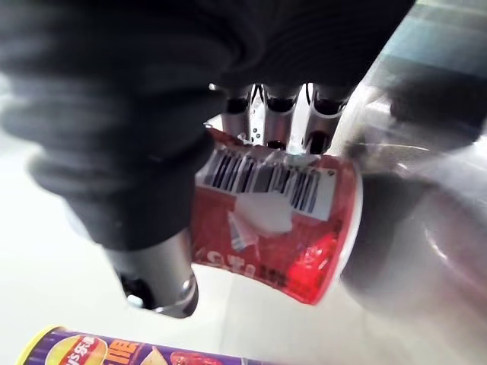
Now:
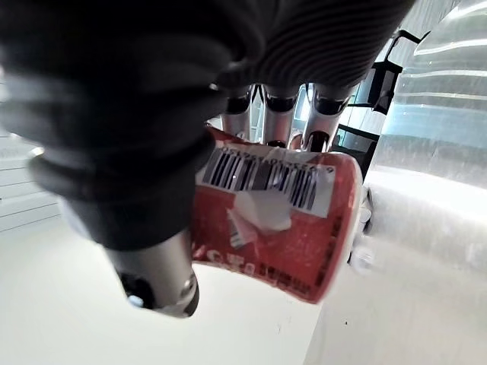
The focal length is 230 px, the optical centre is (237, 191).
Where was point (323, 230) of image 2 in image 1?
moved
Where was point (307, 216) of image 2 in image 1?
moved
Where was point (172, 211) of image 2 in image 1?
on the gripper
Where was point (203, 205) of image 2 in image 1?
moved
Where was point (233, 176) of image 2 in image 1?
moved
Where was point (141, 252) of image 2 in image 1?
on the gripper
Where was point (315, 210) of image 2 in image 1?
moved
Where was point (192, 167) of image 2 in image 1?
on the gripper
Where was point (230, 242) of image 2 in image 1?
moved
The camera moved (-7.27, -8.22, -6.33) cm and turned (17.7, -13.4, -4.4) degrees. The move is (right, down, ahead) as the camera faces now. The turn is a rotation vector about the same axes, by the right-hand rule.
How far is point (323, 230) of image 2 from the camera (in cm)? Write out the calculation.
Same point in image 1: it moved, so can't triangulate
Estimated depth ≈ 8.5 cm
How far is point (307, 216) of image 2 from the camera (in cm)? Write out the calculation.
Same point in image 1: it moved, so can't triangulate
Estimated depth ≈ 8.7 cm
